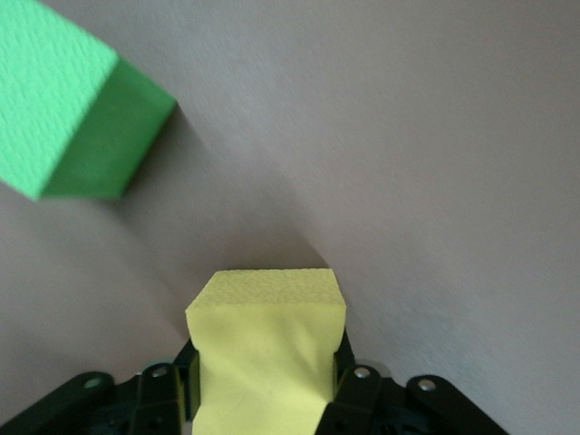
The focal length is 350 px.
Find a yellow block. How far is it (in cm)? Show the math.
Location: (266, 328)
Endpoints: (199, 352), (333, 352)
Apparent size = 333 − 199 = 134 px
True size ≈ 4.9 cm
Depth = focal length × true size / apparent size = 350 × 4.9 / 134 = 12.8 cm
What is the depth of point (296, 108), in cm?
18.1
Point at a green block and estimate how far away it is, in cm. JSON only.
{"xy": [83, 115], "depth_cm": 12.2}
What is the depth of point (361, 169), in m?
0.184
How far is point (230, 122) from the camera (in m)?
0.182
